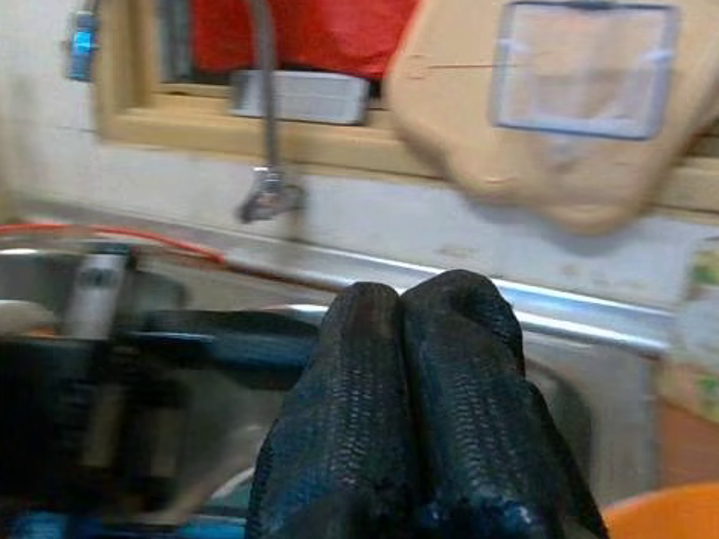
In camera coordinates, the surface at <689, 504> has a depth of 24.8cm.
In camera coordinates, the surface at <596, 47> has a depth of 46.3cm.
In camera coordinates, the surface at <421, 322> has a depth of 8.4cm.
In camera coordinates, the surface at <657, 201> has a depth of 51.1cm.
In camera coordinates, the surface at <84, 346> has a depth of 14.1cm.
